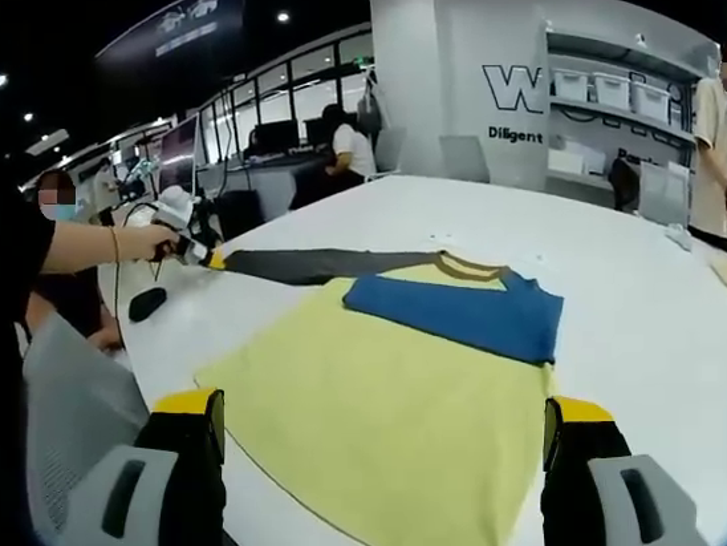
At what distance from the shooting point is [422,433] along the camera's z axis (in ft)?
0.710

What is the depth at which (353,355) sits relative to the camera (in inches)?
12.34

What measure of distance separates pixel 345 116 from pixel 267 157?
1.082 meters

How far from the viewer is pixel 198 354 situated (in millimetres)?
329

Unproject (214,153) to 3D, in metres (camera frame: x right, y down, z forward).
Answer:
(-3.432, -2.693, 5.306)

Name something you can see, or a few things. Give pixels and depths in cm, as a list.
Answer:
- white wall [470,84]: 203.9 cm

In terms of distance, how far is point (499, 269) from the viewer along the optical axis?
17.04 inches

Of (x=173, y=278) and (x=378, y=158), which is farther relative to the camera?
(x=378, y=158)

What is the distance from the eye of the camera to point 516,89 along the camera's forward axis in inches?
72.10

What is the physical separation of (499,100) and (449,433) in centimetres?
272.0

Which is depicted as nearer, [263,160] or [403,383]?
[403,383]

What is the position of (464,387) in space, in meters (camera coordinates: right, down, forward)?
(0.102, 0.117, 0.255)

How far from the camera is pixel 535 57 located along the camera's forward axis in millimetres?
1564

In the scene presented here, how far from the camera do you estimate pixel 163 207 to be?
396 mm

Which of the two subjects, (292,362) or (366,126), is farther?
(366,126)

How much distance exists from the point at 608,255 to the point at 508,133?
7.242ft

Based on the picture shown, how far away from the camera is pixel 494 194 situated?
2.809 ft

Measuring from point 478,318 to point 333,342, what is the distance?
18.6 centimetres
